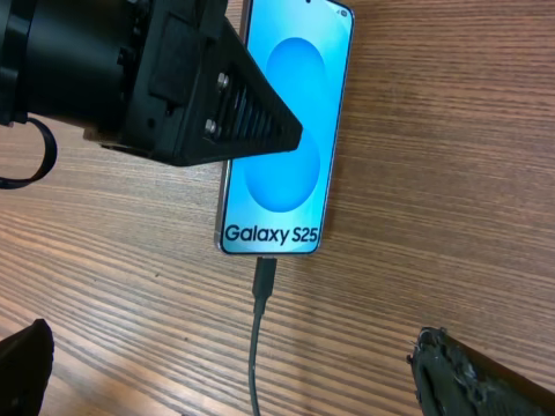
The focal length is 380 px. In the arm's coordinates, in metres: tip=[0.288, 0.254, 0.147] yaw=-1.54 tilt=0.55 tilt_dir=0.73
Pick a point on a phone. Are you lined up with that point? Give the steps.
Phone: at (297, 30)
Spot straight below the gripper: (324, 256)
Offset right in the picture ≈ -0.009 m
Offset up in the picture ≈ 0.129 m
Picture right, in the arm's axes = (cos(yaw), sin(yaw)) = (cos(-1.54), sin(-1.54)) = (0.031, -1.000)
Picture up, in the arm's axes = (-sin(yaw), cos(yaw)) = (1.000, 0.031)
Move = offset right · picture right + offset up · picture up = -0.009 · (0.031, -1.000) + 0.129 · (1.000, 0.031) = (0.129, 0.013) m
Target = tip + move = (0.288, 0.254) + (0.129, 0.013) = (0.417, 0.267) m
Length of the move = √(0.129² + 0.013²) = 0.130 m
Lined up (within 0.02 m)? 0.130 ≥ 0.02, so no
